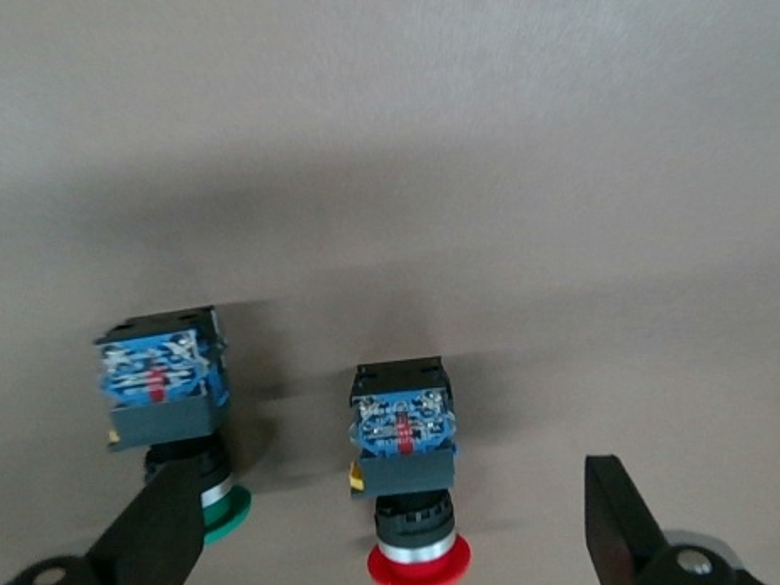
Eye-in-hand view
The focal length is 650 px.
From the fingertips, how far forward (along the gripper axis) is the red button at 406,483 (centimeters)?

6

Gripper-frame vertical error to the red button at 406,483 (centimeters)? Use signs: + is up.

-4

